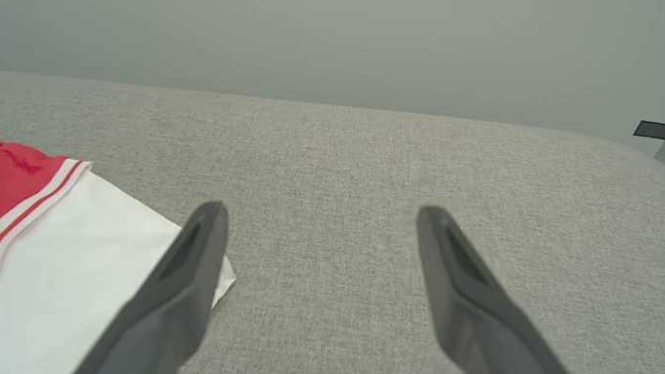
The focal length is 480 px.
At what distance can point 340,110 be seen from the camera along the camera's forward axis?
0.39 meters

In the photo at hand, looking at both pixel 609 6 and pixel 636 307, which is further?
pixel 609 6

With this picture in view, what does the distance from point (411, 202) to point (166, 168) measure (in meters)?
0.15

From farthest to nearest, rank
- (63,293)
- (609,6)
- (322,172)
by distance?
(609,6) > (322,172) > (63,293)

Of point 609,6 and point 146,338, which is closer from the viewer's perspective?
point 146,338

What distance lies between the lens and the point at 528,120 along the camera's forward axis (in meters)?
0.56

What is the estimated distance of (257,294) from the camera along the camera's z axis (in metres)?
0.23

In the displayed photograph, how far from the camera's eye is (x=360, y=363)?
0.21 meters

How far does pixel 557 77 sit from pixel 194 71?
16.60 inches

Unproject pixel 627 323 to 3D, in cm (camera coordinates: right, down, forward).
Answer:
(14.8, 6.8, 24.6)

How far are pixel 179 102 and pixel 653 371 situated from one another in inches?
13.62

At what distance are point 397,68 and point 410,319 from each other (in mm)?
371

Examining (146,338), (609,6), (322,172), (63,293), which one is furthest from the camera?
(609,6)

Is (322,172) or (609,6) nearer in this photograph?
(322,172)

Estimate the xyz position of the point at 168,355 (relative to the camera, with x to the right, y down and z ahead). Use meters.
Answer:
(-0.026, 0.027, 0.075)

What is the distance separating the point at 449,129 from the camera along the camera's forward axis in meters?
0.38

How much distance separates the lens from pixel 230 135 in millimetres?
336

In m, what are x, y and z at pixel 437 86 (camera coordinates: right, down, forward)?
(0.120, -0.115, 0.548)

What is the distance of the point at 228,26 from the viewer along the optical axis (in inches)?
21.21

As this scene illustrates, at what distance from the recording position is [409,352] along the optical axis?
21.6 cm

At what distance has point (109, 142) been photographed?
0.31 meters

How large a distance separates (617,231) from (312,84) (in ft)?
1.21

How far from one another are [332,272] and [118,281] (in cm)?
10.4
